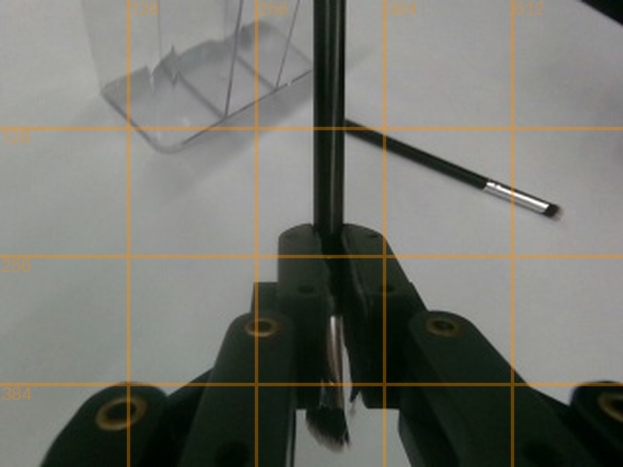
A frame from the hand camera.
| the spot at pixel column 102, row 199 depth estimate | 19.5 centimeters |
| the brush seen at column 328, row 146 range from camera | 8.2 centimeters |
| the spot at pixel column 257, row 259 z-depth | 20.2 centimeters |
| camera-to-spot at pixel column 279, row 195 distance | 22.3 centimeters |
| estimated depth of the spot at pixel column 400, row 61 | 30.9 centimeters |
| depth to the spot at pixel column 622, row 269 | 26.3 centimeters |
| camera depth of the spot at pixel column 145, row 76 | 18.2 centimeters |
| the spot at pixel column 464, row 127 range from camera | 29.1 centimeters |
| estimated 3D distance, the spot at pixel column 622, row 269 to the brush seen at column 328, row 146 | 26.1 centimeters |
